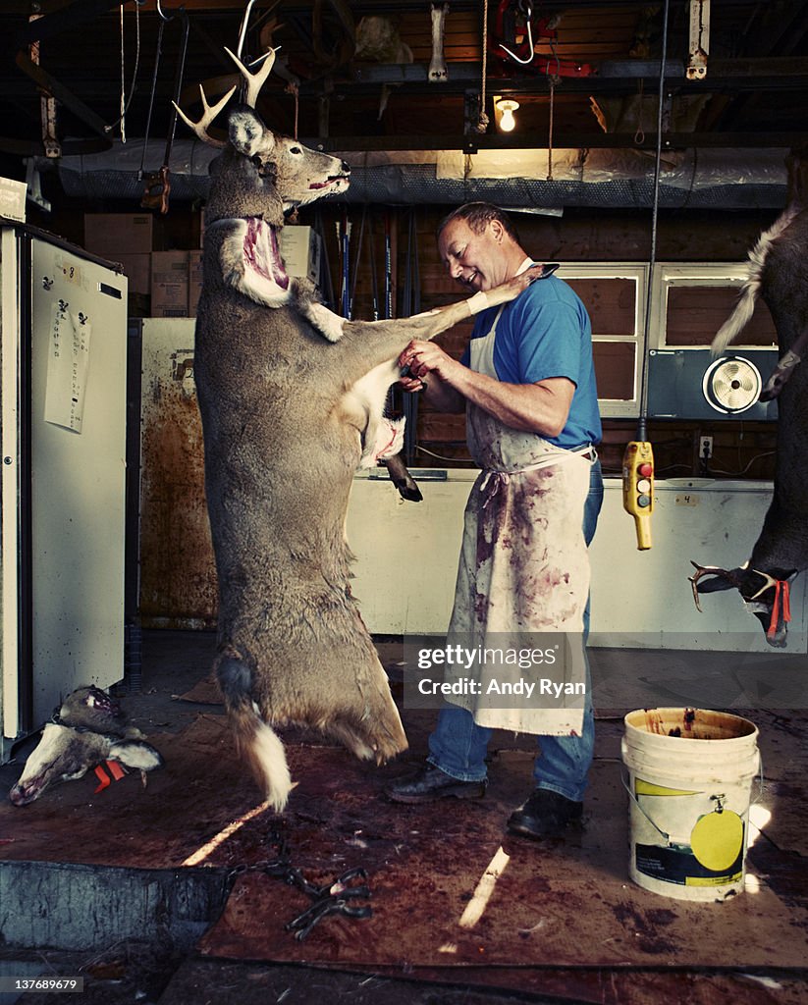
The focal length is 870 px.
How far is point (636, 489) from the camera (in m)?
2.891
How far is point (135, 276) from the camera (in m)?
6.277
